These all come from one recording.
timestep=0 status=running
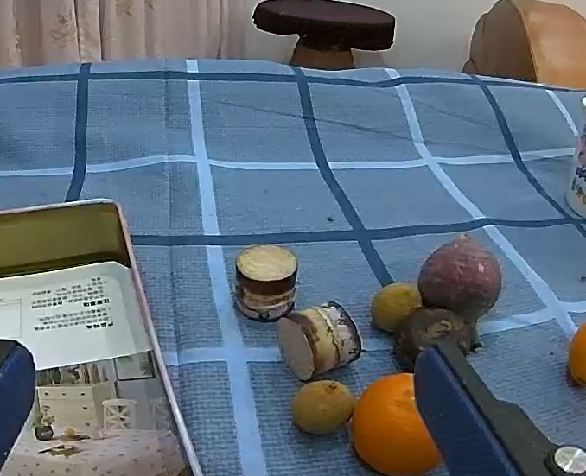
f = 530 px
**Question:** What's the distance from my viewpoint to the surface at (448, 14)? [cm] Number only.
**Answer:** 237.9

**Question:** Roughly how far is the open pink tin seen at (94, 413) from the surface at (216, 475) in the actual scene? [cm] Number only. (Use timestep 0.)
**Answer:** 6.4

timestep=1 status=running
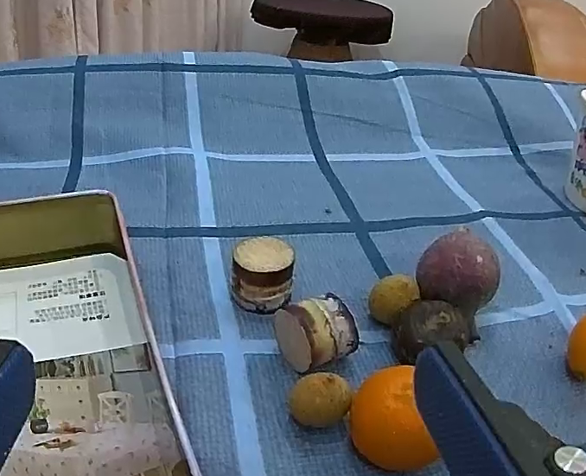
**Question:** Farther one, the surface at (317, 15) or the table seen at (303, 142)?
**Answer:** surface at (317, 15)

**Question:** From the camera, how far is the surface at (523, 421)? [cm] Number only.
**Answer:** 8.7

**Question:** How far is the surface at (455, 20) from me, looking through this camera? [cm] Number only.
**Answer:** 238.2

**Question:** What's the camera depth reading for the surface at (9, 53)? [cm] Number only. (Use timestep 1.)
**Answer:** 120.6

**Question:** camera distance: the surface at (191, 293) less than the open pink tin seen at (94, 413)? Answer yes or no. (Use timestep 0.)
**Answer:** no

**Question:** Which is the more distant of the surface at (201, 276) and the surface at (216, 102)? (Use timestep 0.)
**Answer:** surface at (216, 102)

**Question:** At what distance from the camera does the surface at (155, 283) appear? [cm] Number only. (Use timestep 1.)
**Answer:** 29.9

